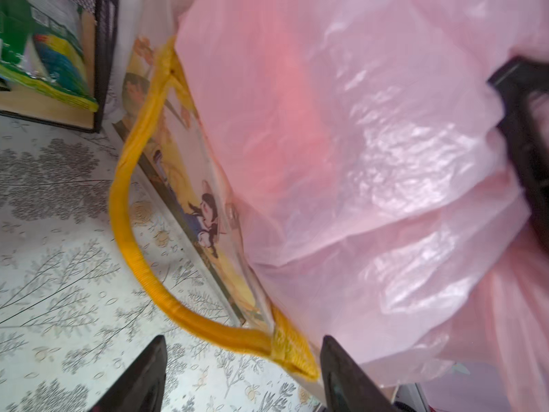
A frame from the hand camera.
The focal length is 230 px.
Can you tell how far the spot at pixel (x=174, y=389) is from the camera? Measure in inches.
The depth is 9.3 in.
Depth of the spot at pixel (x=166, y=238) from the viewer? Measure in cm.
It's roughly 27.6 cm from the lens.
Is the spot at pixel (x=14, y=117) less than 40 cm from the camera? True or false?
True.
